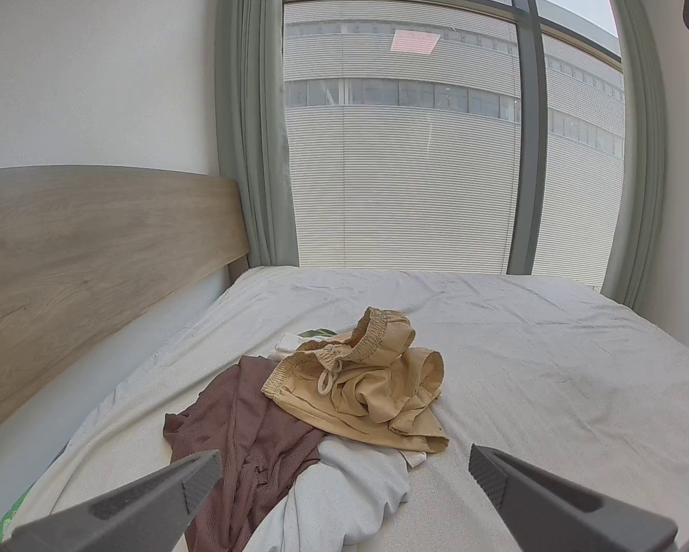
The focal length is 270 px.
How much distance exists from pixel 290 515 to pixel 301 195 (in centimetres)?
150.2

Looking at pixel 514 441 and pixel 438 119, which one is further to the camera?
pixel 438 119

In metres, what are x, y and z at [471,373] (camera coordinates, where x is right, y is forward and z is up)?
(0.287, 0.538, -0.211)

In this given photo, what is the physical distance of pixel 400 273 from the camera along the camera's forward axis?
1.349 meters

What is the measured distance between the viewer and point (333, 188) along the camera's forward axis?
1.509 meters

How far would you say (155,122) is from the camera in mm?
763

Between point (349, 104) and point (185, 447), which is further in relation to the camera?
point (349, 104)

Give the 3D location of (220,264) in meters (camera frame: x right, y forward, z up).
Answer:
(-0.526, 1.088, 0.061)

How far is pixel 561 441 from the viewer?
0.331 meters

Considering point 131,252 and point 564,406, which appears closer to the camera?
point 564,406

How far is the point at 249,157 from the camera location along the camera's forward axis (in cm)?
126.0

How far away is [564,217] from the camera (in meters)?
1.390

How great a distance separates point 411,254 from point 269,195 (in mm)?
870

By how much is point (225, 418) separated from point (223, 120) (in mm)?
1419

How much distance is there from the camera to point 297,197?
59.91 inches

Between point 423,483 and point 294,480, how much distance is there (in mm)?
180

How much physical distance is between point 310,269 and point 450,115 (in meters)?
1.190

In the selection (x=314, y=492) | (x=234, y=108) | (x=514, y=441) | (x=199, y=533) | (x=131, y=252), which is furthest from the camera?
(x=234, y=108)

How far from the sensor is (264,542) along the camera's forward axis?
178mm

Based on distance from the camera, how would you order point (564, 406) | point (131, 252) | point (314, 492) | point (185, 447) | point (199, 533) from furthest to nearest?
point (131, 252), point (564, 406), point (185, 447), point (314, 492), point (199, 533)

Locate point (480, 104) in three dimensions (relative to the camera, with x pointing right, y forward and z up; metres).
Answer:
(0.787, 1.364, 1.032)

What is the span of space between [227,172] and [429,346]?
4.163 feet

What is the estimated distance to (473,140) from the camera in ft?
4.666
